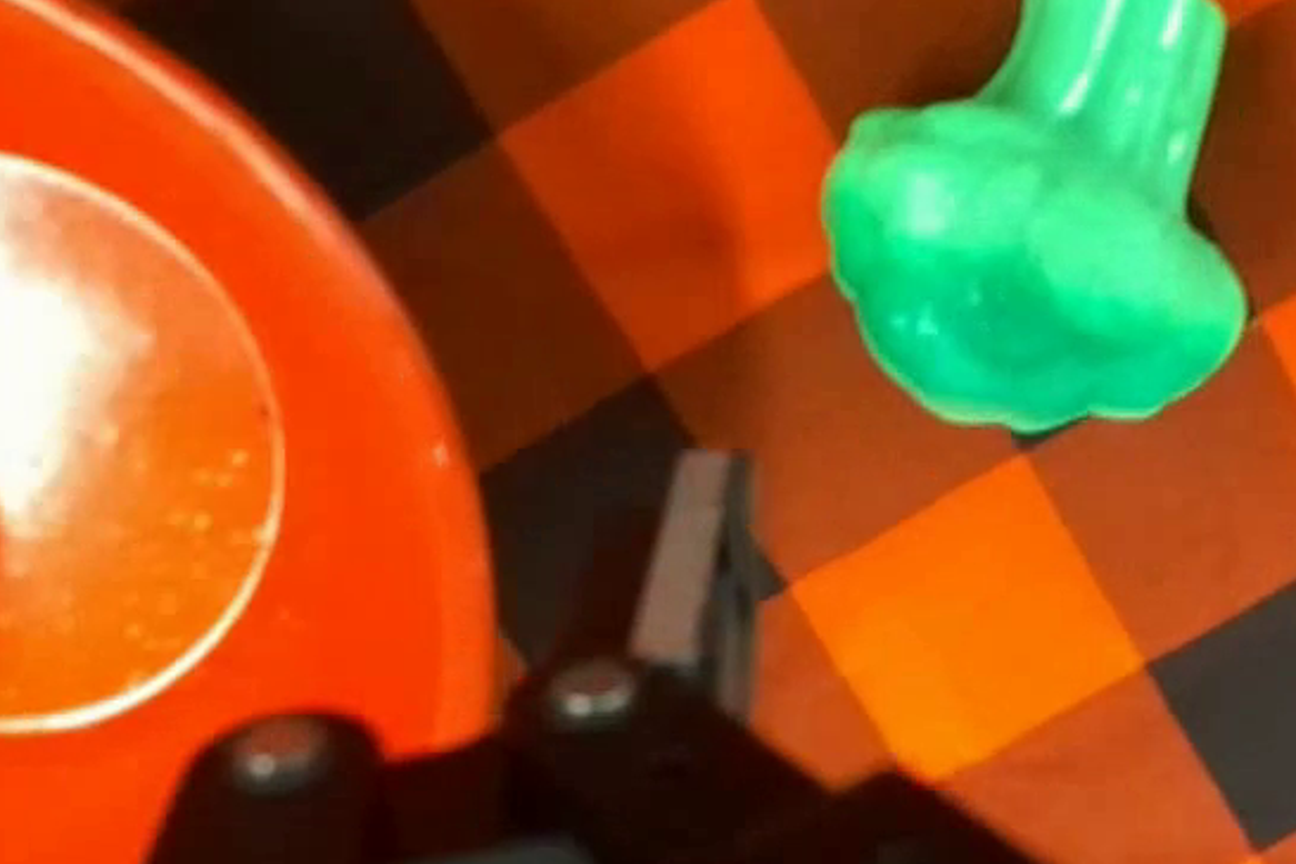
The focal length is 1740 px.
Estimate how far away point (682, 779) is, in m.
0.107
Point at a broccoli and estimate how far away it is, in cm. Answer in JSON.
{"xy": [1040, 288], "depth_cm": 19.9}
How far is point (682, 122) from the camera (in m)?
0.244
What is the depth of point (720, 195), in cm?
24.7
